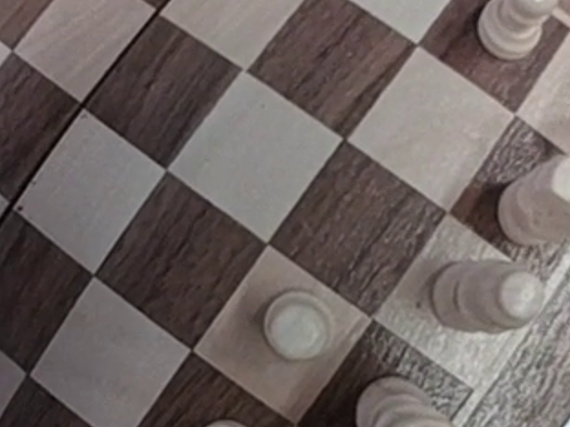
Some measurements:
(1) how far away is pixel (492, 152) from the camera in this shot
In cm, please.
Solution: approximately 14.4 centimeters
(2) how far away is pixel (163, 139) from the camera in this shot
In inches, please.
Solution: approximately 5.8 inches
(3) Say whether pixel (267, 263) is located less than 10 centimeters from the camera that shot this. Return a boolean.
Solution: false
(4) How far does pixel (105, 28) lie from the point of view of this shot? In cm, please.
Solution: approximately 15.3 centimeters
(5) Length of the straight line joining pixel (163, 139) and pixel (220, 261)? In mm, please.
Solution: approximately 33 millimeters
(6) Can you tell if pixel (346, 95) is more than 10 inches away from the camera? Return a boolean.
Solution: false
